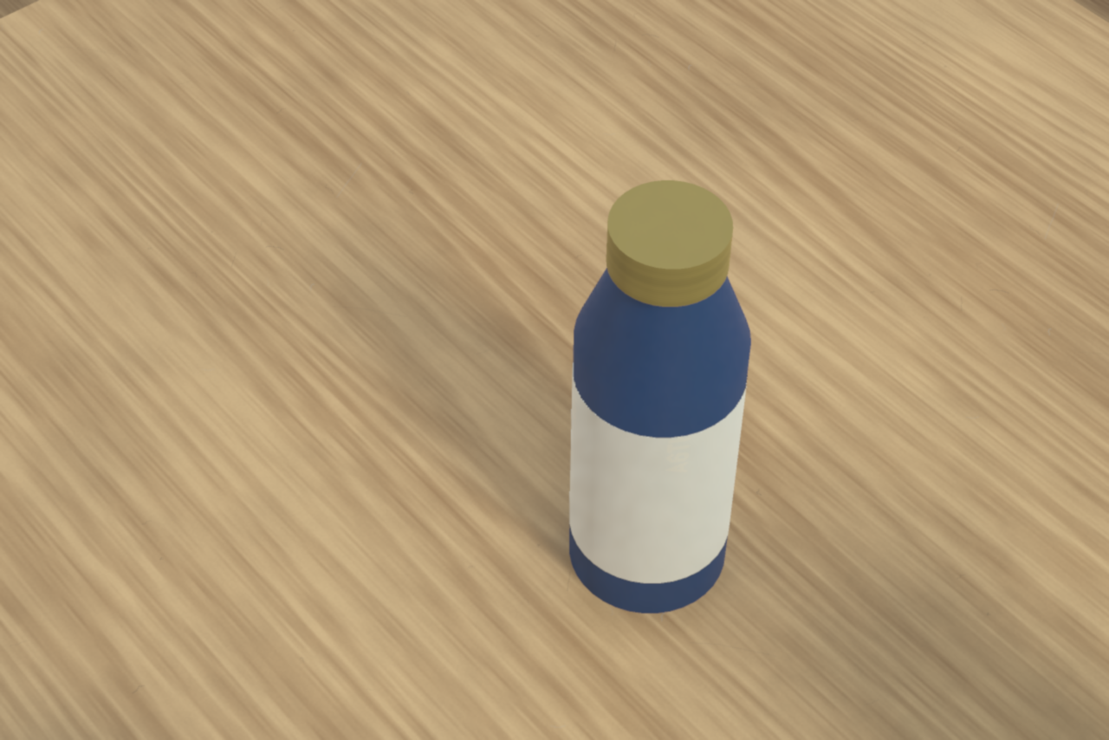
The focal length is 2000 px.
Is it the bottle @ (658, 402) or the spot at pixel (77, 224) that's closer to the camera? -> the bottle @ (658, 402)
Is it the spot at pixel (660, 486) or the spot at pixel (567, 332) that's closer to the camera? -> the spot at pixel (660, 486)
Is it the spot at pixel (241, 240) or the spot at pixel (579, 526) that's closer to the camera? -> the spot at pixel (579, 526)
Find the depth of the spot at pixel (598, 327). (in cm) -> ~49.4 cm
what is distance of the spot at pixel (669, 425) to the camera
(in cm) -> ~49.9 cm
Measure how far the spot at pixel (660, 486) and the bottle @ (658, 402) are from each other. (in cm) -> ~3.4 cm
